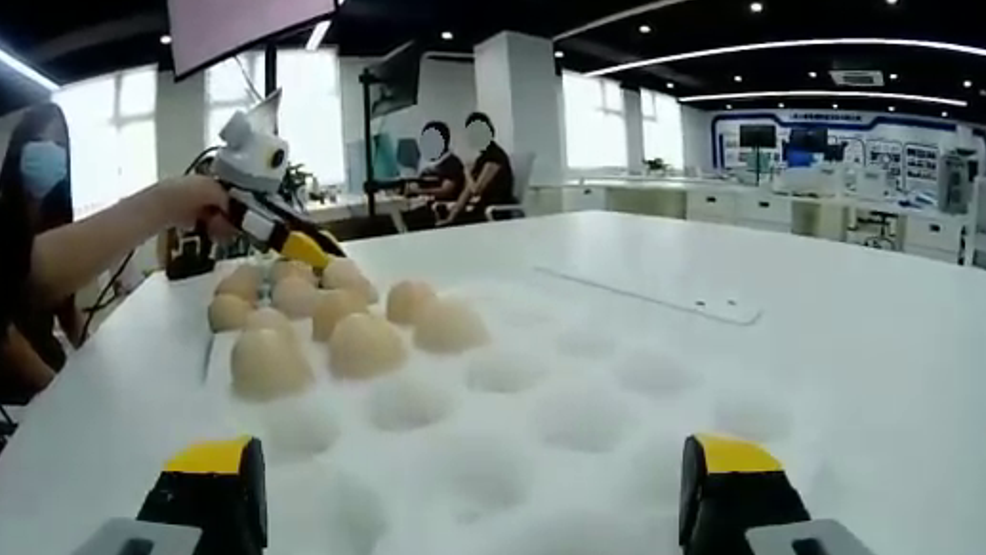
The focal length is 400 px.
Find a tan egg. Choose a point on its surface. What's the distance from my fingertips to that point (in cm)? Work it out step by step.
Where the fingertips would meet: pixel (505, 422), depth ≈ 12.8 cm
Tan egg: pixel (365, 346), depth ≈ 19.9 cm
Forward = object depth - fingertip depth = 19.9 - 12.8 = 7.1 cm
Right of the fingertips ≈ -6.6 cm
Down from the fingertips ≈ -1.0 cm
Distance = √(forward² + right² + down²) = √(7.1² + (-6.6)² + (-1.0)²) = 9.7 cm
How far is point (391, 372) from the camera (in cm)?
19.7
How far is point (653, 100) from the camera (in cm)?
597.6
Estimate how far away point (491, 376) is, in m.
0.193
